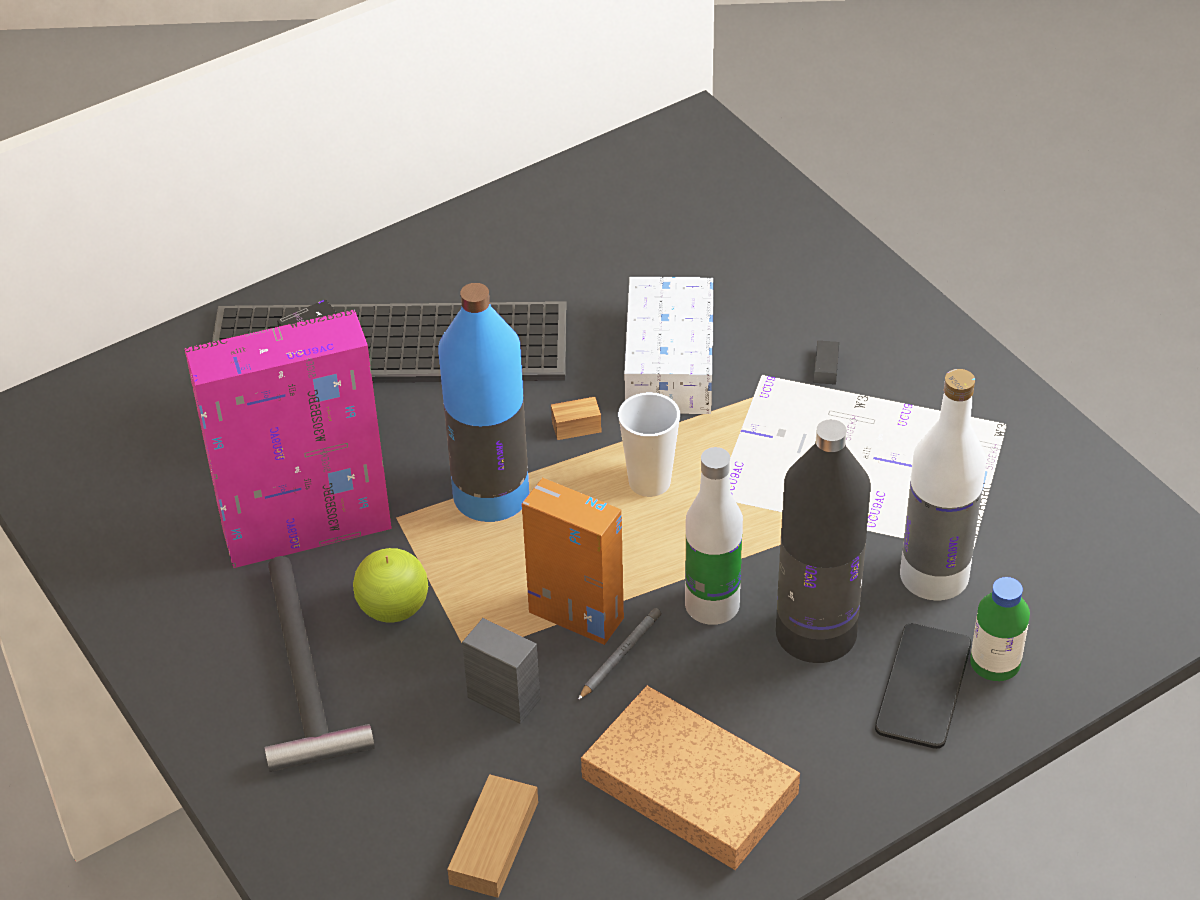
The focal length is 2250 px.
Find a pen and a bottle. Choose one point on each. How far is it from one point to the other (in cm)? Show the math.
Pen: pixel (620, 652), depth ≈ 240.7 cm
Bottle: pixel (484, 410), depth ≈ 242.7 cm
Difference across the image ≈ 29.8 cm
Depth difference = 242.7 - 240.7 = 2.0 cm
Straight-line distance = √(difference across the image² + depth difference²) = √(29.8² + 2.0²) = 29.9 cm
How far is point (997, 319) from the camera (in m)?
4.14
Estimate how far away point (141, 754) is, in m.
3.29
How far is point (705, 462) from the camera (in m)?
2.29
